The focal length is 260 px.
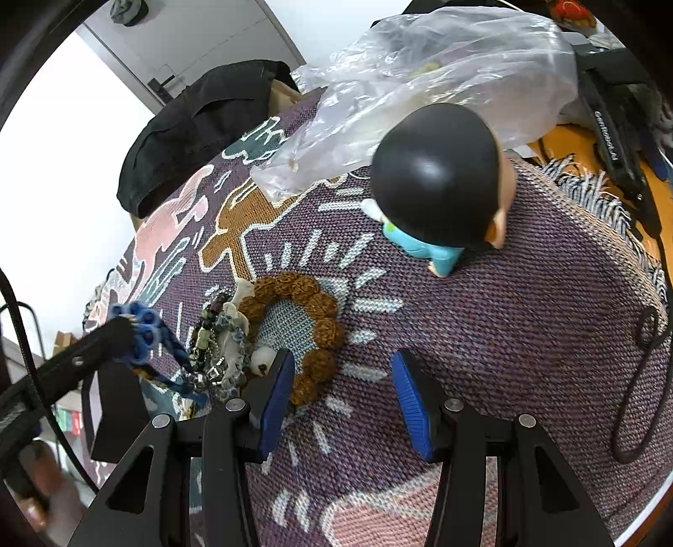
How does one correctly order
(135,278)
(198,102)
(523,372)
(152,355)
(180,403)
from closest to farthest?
1. (523,372)
2. (180,403)
3. (152,355)
4. (135,278)
5. (198,102)

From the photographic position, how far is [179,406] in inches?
7.22

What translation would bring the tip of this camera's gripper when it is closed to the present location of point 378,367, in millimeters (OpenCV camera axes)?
(19, 5, 4)

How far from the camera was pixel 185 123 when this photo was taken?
1.355 ft

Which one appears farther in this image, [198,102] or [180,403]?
[198,102]

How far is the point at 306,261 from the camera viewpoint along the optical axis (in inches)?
7.42

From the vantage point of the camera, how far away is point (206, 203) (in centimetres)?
31.9

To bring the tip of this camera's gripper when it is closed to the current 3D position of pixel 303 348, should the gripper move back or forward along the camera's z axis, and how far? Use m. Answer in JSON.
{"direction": "forward", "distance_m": 0.028}

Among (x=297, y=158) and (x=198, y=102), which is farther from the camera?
(x=198, y=102)

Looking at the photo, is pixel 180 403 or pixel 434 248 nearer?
pixel 434 248

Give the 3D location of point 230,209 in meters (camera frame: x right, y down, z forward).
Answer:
(-0.128, -0.093, 0.271)

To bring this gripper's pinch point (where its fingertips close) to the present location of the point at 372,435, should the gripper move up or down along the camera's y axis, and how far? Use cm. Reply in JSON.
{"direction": "down", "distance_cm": 3.8}

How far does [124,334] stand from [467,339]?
0.18m

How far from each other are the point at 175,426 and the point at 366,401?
0.310 feet

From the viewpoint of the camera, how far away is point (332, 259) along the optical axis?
179mm

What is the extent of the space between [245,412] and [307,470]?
0.08 meters

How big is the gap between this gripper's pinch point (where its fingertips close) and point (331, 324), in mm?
23

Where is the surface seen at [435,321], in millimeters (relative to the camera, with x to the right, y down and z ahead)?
(50, 17, 131)

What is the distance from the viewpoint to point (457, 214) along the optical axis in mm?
84

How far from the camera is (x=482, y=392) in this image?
0.344 ft

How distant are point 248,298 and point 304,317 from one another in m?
0.04

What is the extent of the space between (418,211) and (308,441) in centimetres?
13.2

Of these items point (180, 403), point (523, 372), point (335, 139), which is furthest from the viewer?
point (180, 403)

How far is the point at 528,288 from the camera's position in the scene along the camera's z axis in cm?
11.4

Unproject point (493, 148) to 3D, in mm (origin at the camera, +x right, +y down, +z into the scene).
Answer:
(55, -51, 71)

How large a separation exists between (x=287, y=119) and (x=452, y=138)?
33.1 cm

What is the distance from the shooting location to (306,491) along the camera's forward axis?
4.33 inches
